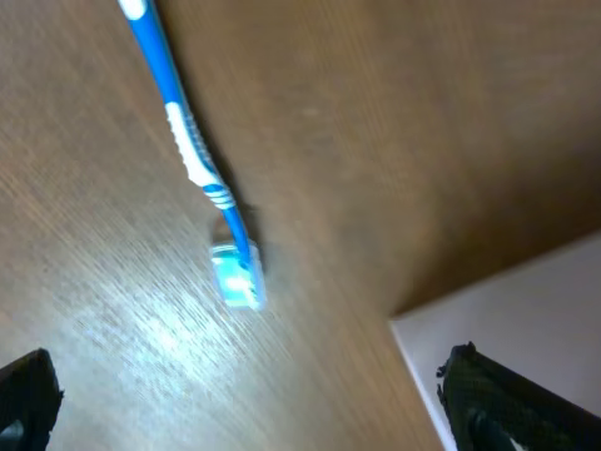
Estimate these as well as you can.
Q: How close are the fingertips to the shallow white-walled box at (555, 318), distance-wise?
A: Estimated at 7 inches.
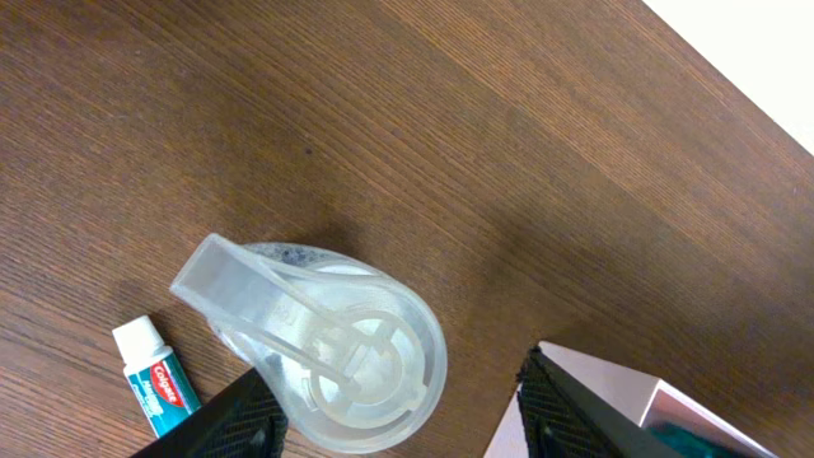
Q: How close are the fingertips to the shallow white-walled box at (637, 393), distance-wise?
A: Estimated at 6 inches.
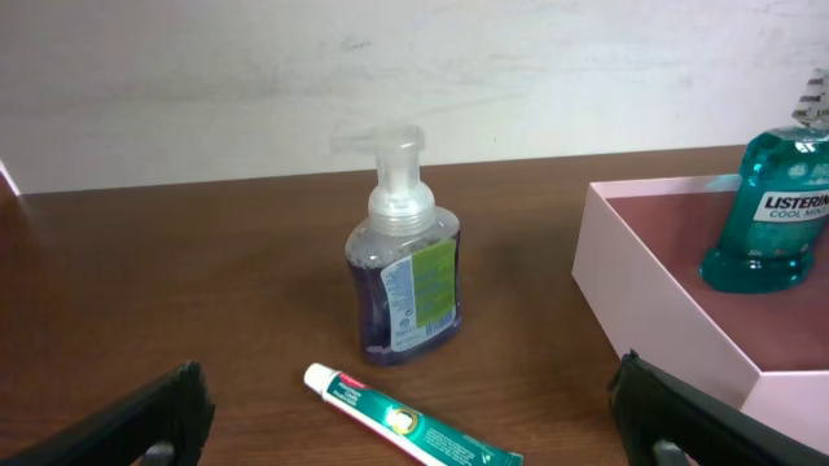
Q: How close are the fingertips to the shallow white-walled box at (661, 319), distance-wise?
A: Estimated at 8 inches.
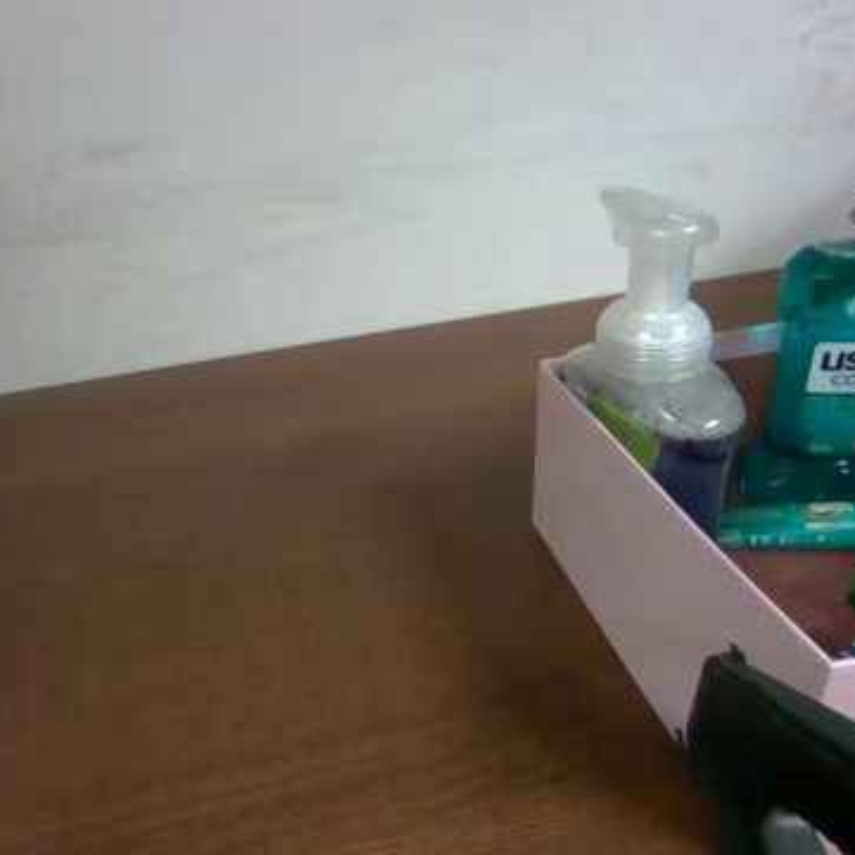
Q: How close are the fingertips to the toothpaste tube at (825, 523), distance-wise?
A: Estimated at 13 inches.
